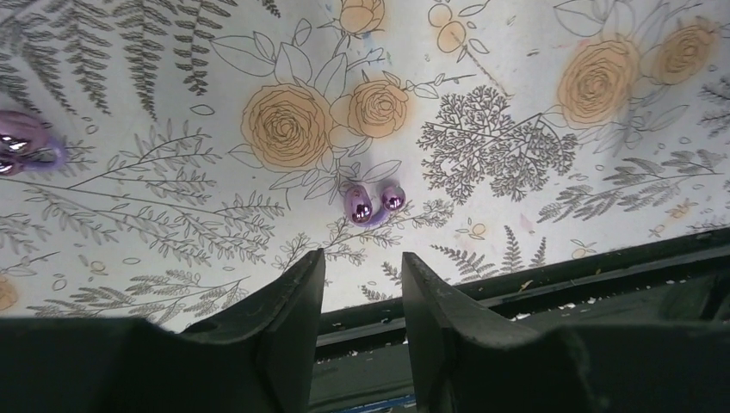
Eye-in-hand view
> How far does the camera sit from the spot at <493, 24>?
around 155 millimeters
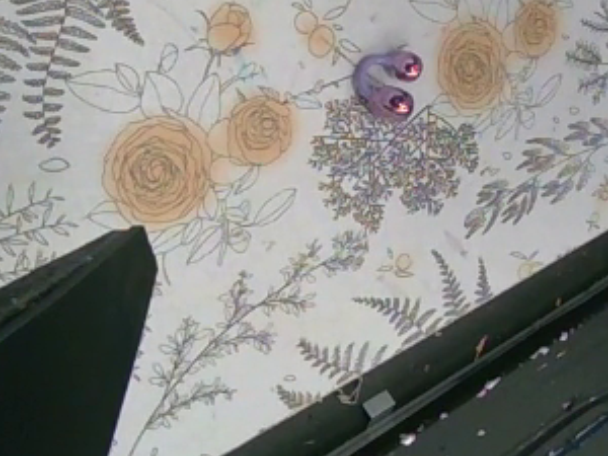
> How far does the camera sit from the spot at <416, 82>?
around 361 millimeters
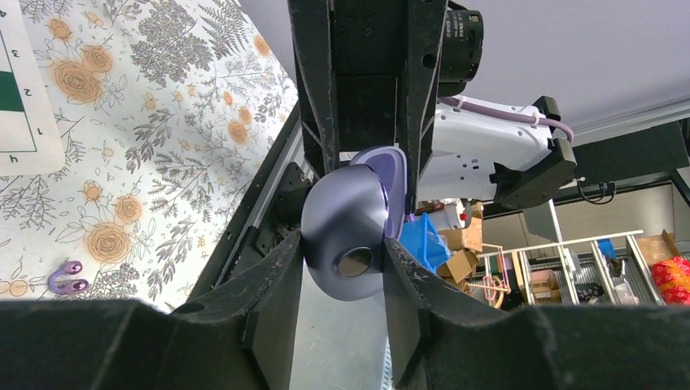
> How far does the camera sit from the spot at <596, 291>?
around 3692 millimeters
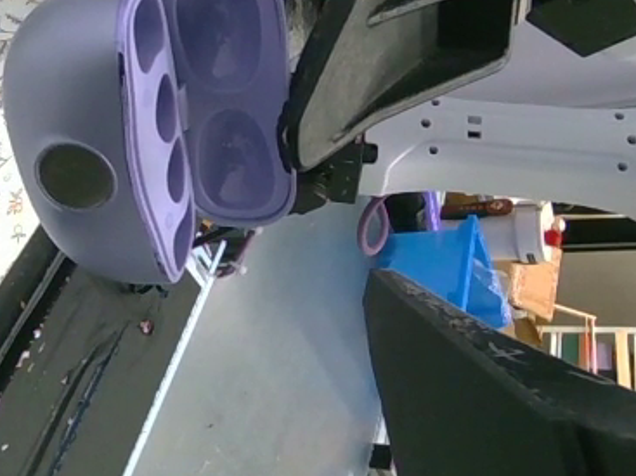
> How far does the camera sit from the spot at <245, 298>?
around 641 millimeters
